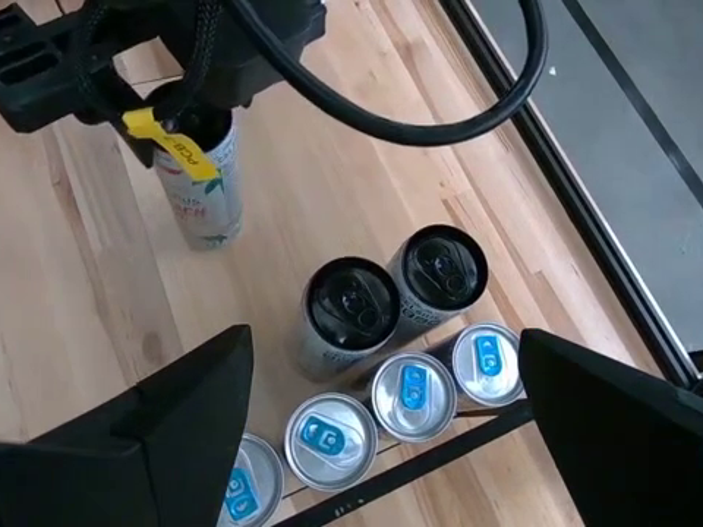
(1) Can I get the width of the lid seen at [413, 395], in millimetres? Answer in a sentence.
Solution: The estimated width of the lid seen at [413, 395] is 51 millimetres.
(2) How far do you reckon the lid seen at [413, 395] is from the black-topped can seen at [437, 265], in millimetres? Answer in a sentence.
Solution: The distance separating the lid seen at [413, 395] and the black-topped can seen at [437, 265] is roughly 78 millimetres.
